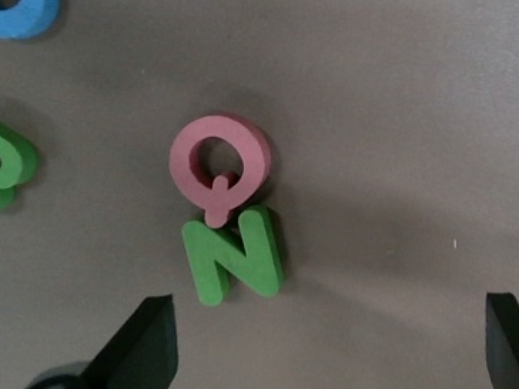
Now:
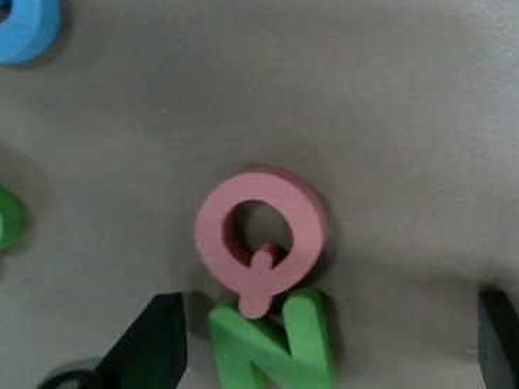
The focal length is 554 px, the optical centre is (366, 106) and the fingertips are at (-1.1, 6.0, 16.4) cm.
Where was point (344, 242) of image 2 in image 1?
[286, 171]
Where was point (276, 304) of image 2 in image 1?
[233, 216]
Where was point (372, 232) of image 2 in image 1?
[307, 162]
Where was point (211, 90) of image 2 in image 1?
[178, 54]
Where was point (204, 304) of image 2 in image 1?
[179, 220]
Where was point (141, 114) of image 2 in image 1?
[125, 75]
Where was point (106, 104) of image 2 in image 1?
[97, 68]
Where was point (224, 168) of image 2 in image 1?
[190, 114]
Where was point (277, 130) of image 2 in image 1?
[230, 84]
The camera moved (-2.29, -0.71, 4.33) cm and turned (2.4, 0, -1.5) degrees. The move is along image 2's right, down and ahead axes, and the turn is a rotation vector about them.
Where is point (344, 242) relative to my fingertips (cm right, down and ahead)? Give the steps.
Match in image 1: (286, 171)
Lens distortion: small
With the camera's turn undone = (286, 171) rotated by (-2.4, 0, 1.5) degrees = (284, 193)
Shift in x = 284 - 344 = -60 px
Pixels from centre = 284 - 366 = -82 px
Depth = (focal length * move right - pixels from centre * move ahead) / shift = (554 * (-2.29) - (-82) * 4.33) / (-60) = (-1268.66 - (-355.06)) / (-60) = -913.6 / (-60) = 15.2 cm
Right of the camera = (x - centre x) * depth / focal length = (344 - 366) * 15.2 / 554 = -0.6 cm
Down from the camera = (y - centre y) * depth / focal length = (242 - 106) * 15.2 / 554 = 3.7 cm
From the fingertips = (right, down, depth) - fingertips = (-0.6, 3.7, 15.2) - (-1.1, 6.0, 16.4) = (0.5, -2.3, -1.2) cm
Would closing now pinch that exact spot? no
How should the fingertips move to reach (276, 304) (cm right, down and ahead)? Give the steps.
Match in image 1: (233, 216)
Lens distortion: small
With the camera's turn undone = (233, 216) rotated by (-2.4, 0, 1.5) degrees = (229, 237)
Shift in y = 237 - 304 = -67 px
Pixels from centre = 237 - 106 = 131 px
Depth = (focal length * move down - pixels from centre * move ahead) / shift = (554 * (-0.71) - 131 * 4.33) / (-67) = (-393.34 - 567.23) / (-67) = -960.57 / (-67) = 14.3 cm
Right of the camera = (x - centre x) * depth / focal length = (276 - 366) * 14.3 / 554 = -2.3 cm
Down from the camera = (y - centre y) * depth / focal length = (304 - 106) * 14.3 / 554 = 5.1 cm
From the fingertips = (right, down, depth) - fingertips = (-2.3, 5.1, 14.3) - (-1.1, 6.0, 16.4) = (-1.2, -0.9, -2.1) cm
Would closing now pinch that exact spot? maybe
